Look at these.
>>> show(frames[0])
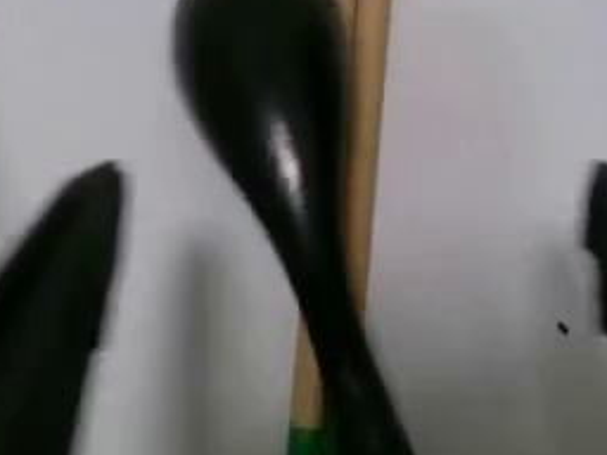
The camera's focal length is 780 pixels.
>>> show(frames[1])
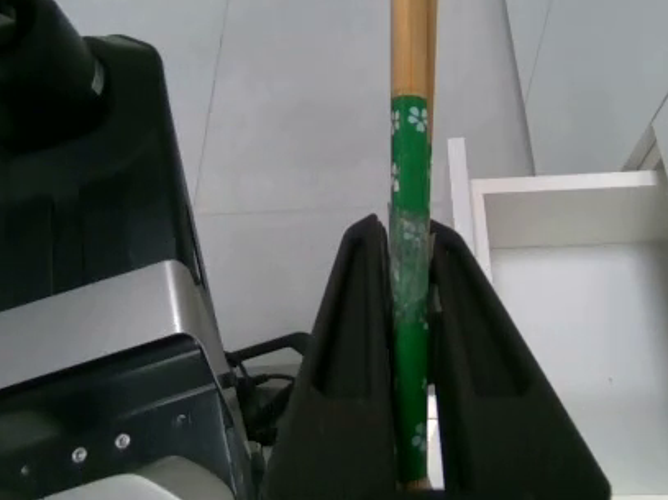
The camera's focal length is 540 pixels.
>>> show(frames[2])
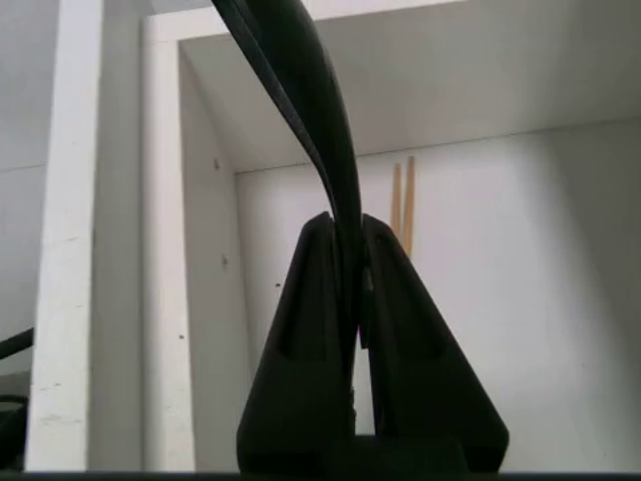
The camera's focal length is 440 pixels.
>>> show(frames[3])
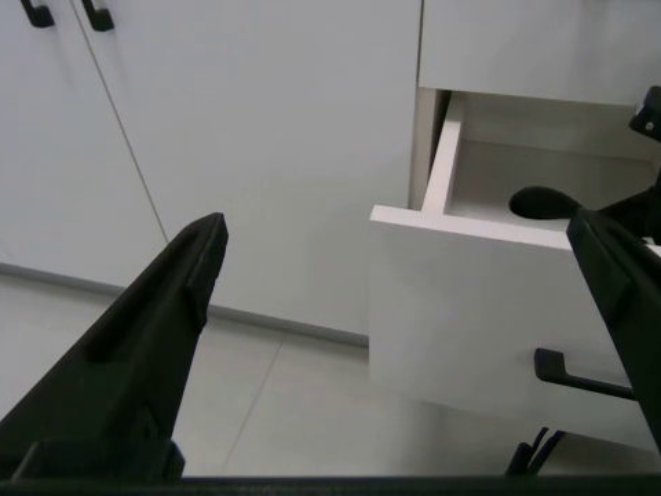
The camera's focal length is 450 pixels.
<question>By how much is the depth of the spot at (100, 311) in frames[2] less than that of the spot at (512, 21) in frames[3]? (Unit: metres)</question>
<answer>0.267</answer>
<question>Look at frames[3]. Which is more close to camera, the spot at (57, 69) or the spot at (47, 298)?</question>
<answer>spot at (57, 69)</answer>
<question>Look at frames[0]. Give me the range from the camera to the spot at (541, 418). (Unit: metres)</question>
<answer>0.162</answer>
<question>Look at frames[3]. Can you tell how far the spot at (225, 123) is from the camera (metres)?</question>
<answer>0.558</answer>
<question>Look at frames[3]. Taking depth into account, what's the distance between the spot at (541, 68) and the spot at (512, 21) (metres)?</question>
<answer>0.052</answer>
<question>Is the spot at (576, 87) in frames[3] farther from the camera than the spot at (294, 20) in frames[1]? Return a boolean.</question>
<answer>False</answer>
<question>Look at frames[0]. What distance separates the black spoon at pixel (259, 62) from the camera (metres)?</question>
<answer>0.137</answer>
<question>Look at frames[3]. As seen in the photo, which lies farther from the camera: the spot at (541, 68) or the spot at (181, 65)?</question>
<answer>spot at (181, 65)</answer>
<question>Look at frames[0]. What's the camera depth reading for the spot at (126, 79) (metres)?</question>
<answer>0.168</answer>
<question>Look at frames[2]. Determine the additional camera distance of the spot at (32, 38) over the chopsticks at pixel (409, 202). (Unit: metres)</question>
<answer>0.565</answer>
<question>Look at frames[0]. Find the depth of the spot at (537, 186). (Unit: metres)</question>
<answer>0.168</answer>
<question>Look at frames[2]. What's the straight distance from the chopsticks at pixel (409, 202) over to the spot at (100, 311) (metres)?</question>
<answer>0.224</answer>
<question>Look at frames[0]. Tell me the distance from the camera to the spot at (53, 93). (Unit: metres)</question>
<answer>0.169</answer>
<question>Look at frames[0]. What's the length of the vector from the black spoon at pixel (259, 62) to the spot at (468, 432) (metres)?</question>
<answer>0.087</answer>
